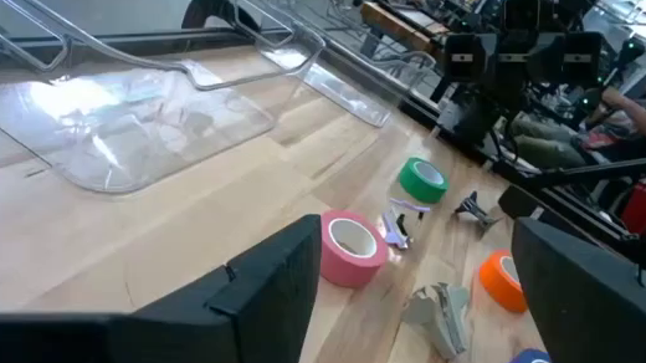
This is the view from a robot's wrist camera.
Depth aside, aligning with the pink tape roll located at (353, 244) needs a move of 0.035 m left and 0.112 m down.
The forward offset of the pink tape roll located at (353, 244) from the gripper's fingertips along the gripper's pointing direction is 0.192 m.
